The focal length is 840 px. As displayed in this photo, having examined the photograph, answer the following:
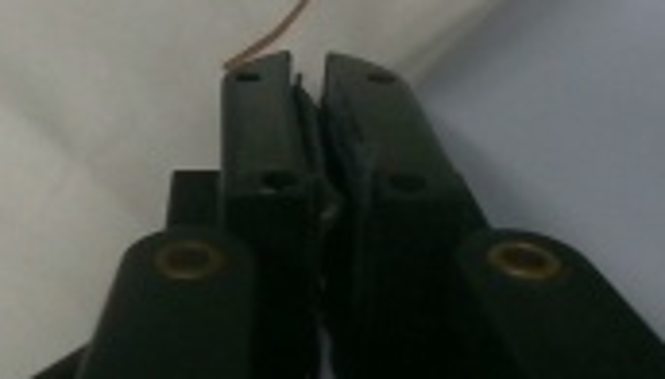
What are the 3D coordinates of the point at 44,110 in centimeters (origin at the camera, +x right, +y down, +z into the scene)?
(-3.9, -1.1, 11.1)

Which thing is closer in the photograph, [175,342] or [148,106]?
[175,342]

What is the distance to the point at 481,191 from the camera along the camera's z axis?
0.111 m

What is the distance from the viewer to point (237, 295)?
0.068 meters

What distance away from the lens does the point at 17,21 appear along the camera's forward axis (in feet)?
0.377

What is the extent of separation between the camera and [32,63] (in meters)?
0.113

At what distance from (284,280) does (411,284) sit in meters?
0.011

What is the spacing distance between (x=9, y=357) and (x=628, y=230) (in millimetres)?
78

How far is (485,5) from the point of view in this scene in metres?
0.122

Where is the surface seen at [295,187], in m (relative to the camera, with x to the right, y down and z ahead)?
(-0.004, 0.000, 0.078)

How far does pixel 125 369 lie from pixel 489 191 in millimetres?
64

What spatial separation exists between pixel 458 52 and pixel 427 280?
5.0 cm

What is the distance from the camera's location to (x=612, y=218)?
11.4 cm

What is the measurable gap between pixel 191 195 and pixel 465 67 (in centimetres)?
4.9

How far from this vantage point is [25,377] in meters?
0.092

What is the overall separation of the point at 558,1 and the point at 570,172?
0.084 feet

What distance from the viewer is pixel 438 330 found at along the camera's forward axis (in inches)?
3.15

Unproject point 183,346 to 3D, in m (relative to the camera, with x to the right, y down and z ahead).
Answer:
(-0.011, 0.011, 0.062)

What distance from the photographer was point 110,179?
0.357 feet
